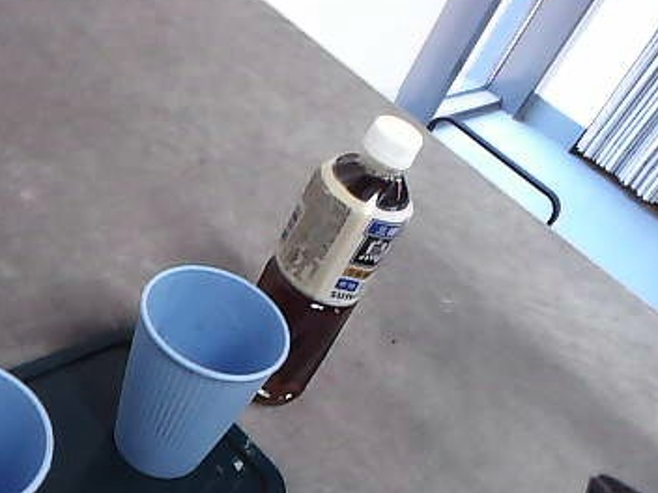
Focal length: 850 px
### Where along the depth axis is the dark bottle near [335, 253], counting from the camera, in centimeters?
Close to 51.4 centimeters.

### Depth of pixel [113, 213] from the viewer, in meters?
That's 0.666 meters.

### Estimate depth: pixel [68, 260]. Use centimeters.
The depth is 60.2 centimeters.

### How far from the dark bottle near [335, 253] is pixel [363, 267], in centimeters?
I'd say 2.3 centimeters.

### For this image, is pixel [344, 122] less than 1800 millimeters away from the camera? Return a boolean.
True

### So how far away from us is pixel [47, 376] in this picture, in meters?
That's 0.508 meters.

